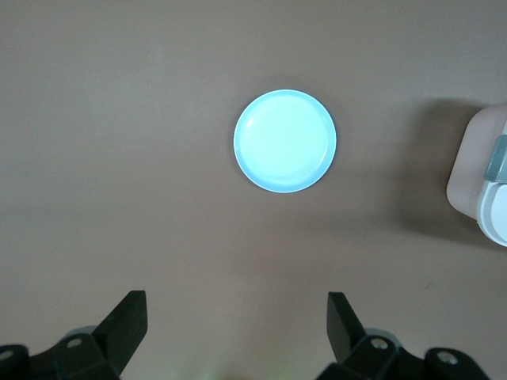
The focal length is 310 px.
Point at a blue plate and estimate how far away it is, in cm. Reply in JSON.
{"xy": [283, 134], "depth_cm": 56.7}
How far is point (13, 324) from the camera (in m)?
0.678
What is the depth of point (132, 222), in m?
0.621
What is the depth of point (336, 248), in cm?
61.3
